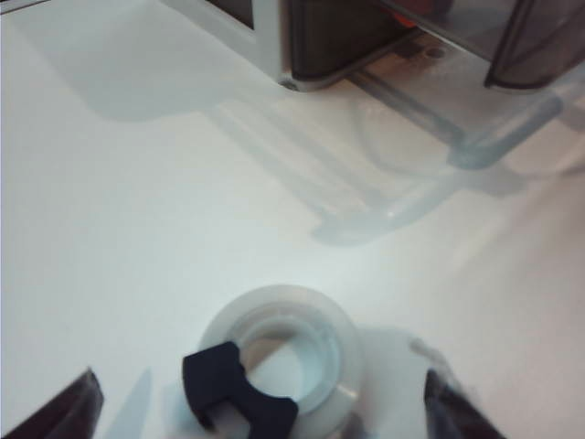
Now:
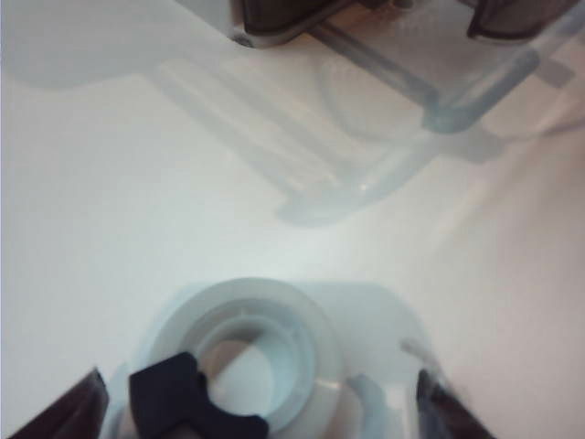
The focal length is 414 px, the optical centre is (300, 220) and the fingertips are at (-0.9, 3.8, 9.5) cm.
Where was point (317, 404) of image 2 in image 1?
[340, 395]
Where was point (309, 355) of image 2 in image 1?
[335, 353]
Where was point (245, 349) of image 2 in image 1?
[279, 347]
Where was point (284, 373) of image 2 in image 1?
[313, 368]
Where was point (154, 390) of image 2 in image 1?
[203, 371]
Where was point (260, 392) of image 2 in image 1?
[291, 384]
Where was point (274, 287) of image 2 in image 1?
[307, 294]
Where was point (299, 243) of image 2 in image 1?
[330, 259]
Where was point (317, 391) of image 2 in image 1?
[341, 385]
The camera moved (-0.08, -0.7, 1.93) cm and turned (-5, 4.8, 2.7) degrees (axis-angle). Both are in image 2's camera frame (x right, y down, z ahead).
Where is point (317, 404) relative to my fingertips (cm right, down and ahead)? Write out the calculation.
Same point in image 1: (340, 395)
Lens distortion: small
Corrected for the turn = (340, 395) rotated by (5, -4.8, -2.7) degrees = (312, 352)
Shift in y = 352 - 404 = -52 px
Pixels from centre = 352 - 220 = 132 px
Depth = (focal length * move down - pixels from centre * move ahead) / shift = (414 * (-0.7) - 132 * 1.93) / (-52) = (-289.8 - 254.76) / (-52) = -544.56 / (-52) = 10.5 cm
Right of the camera = (x - centre x) * depth / focal length = (317 - 300) * 10.5 / 414 = 0.4 cm
Down from the camera = (y - centre y) * depth / focal length = (404 - 220) * 10.5 / 414 = 4.7 cm
Offset = (right, down, depth) - fingertips = (0.4, 4.7, 10.5) - (-0.9, 3.8, 9.5) = (1.3, 0.9, 1.0) cm
Between the fingers? maybe
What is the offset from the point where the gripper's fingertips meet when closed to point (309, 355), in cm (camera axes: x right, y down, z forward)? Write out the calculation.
Same point in image 1: (335, 353)
Lens distortion: small
Corrected for the turn = (335, 353) rotated by (5, -4.8, -2.7) degrees = (305, 313)
Shift in y = 313 - 355 = -42 px
Pixels from centre = 313 - 220 = 93 px
Depth = (focal length * move down - pixels from centre * move ahead) / shift = (414 * (-0.7) - 93 * 1.93) / (-42) = (-289.8 - 179.49) / (-42) = -469.29 / (-42) = 11.2 cm
Right of the camera = (x - centre x) * depth / focal length = (309 - 300) * 11.2 / 414 = 0.2 cm
Down from the camera = (y - centre y) * depth / focal length = (355 - 220) * 11.2 / 414 = 3.7 cm
Offset = (right, down, depth) - fingertips = (0.2, 3.7, 11.2) - (-0.9, 3.8, 9.5) = (1.1, -0.1, 1.7) cm
Between the fingers? no
